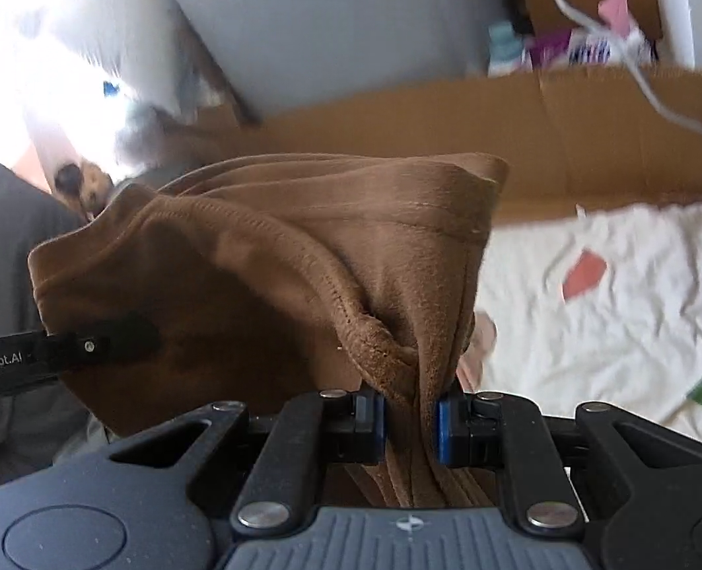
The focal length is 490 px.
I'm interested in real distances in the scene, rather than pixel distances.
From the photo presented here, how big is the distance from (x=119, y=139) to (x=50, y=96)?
0.652ft

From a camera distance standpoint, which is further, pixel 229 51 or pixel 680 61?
pixel 229 51

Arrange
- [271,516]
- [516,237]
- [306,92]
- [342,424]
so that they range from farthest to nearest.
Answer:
1. [306,92]
2. [516,237]
3. [342,424]
4. [271,516]

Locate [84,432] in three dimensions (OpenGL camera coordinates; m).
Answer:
(-0.496, -0.272, -0.776)

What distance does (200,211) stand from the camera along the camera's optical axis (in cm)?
16.5

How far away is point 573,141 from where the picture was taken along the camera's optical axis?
60.0 cm

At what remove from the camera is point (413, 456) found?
11.3cm

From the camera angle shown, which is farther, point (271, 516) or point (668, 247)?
point (668, 247)

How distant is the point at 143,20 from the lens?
0.73 meters

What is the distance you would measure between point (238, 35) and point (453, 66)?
0.37m

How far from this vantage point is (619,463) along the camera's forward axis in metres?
0.06

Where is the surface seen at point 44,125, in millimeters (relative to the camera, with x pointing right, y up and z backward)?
(-650, 313, -835)

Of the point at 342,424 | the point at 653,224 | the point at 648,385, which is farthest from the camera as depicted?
the point at 653,224

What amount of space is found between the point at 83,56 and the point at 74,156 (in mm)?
223

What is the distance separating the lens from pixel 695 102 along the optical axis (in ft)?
1.47

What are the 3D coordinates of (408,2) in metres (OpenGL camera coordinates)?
(0.070, 0.394, -0.603)

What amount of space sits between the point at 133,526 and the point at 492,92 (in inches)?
26.28

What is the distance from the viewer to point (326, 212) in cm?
14.8

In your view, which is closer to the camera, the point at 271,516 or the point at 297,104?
the point at 271,516

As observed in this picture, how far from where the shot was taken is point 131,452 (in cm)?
7.5

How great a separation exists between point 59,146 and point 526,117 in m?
0.90

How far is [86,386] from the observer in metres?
0.18

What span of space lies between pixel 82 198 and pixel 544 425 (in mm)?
1012
